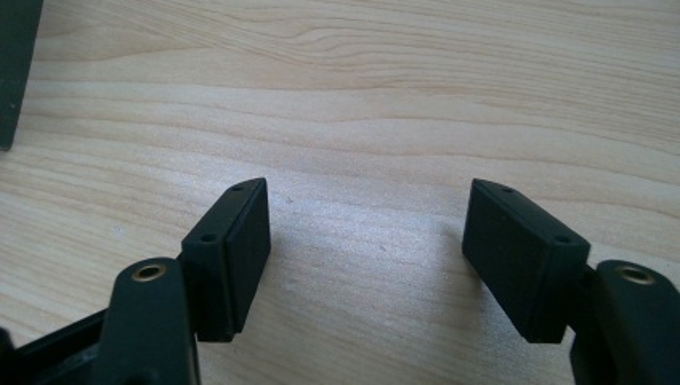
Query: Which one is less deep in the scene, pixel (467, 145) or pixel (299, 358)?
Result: Pixel (299, 358).
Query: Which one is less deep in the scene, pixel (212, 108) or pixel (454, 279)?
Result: Pixel (454, 279).
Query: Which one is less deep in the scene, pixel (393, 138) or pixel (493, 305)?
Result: Pixel (493, 305).
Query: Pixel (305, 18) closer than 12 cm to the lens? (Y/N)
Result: N.
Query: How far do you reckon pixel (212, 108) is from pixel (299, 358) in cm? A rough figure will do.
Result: About 10 cm.
